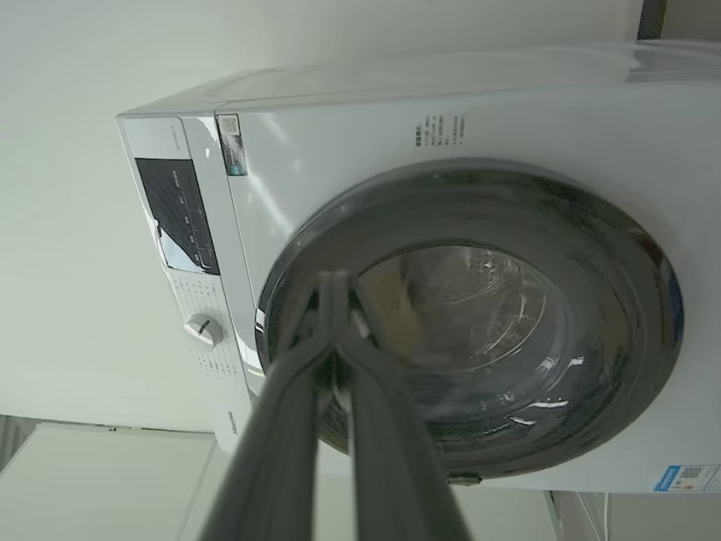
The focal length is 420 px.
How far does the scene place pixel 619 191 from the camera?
1.421ft

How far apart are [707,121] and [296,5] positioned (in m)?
0.802

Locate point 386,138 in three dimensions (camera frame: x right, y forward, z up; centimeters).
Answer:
(2.5, 41.7, 13.1)

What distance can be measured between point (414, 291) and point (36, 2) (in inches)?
43.92

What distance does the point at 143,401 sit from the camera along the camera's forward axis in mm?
1603

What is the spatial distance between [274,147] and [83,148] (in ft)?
3.144

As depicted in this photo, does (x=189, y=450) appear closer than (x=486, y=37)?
No

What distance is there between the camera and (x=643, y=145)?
0.409m

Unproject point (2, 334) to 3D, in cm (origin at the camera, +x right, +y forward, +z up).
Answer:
(-137.0, 148.1, -24.5)

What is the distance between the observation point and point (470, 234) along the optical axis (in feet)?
1.435

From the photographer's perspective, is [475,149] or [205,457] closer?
[475,149]

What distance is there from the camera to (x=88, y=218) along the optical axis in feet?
3.904

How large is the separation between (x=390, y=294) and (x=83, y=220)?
1.099 meters

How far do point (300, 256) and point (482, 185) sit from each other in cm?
19.3

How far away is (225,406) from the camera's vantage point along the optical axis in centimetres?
67.9

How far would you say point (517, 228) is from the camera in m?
0.427

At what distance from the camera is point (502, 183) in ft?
1.277

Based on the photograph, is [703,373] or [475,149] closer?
[475,149]

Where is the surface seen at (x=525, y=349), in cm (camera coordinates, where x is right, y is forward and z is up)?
(22.5, 59.7, -10.8)

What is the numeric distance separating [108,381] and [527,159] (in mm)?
1703

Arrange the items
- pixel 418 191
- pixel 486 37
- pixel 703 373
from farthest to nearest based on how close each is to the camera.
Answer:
pixel 486 37 > pixel 703 373 > pixel 418 191

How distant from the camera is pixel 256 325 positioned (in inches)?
20.14

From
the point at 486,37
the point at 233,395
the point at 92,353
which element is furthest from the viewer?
the point at 92,353
